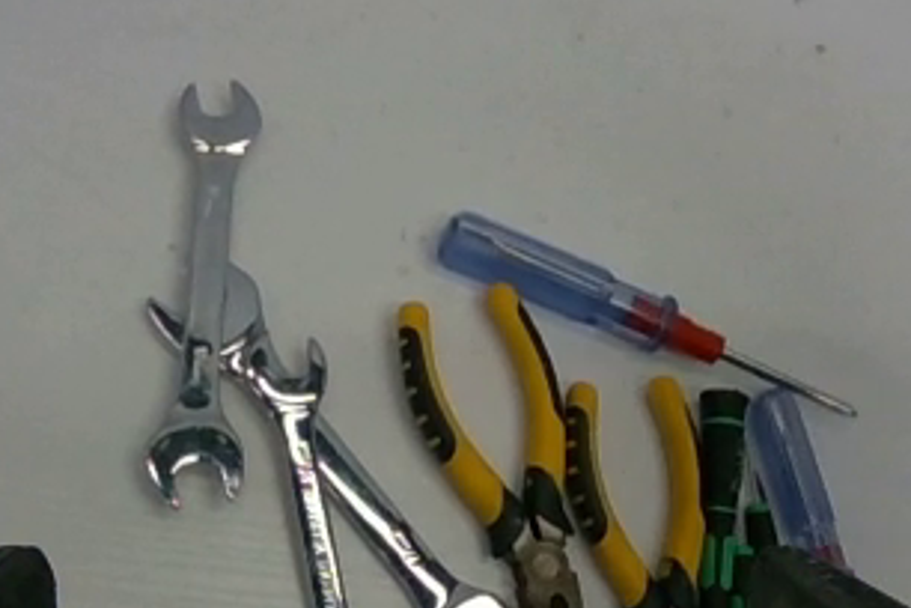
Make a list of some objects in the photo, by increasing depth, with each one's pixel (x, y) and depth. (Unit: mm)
- silver wrench: [195, 427], 378 mm
- blue screwdriver: [471, 245], 428 mm
- blue screwdriver: [802, 505], 453 mm

